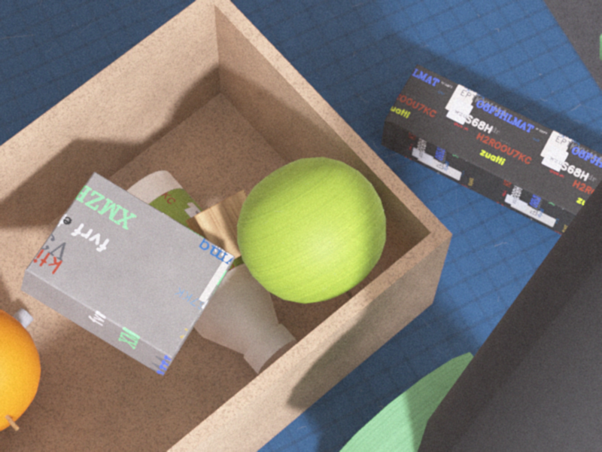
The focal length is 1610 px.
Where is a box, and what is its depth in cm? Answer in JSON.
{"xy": [126, 273], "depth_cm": 86.6}
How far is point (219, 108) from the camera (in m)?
1.025
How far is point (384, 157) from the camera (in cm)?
101.8
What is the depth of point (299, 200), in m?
0.842
